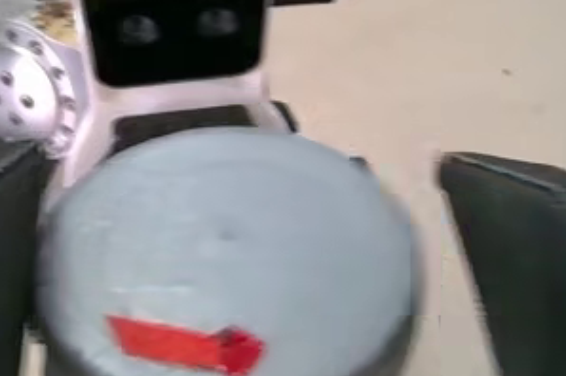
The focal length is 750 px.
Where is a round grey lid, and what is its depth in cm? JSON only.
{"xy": [204, 234], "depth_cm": 9.1}
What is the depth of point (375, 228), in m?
0.093
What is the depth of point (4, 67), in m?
0.289
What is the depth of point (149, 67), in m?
0.170
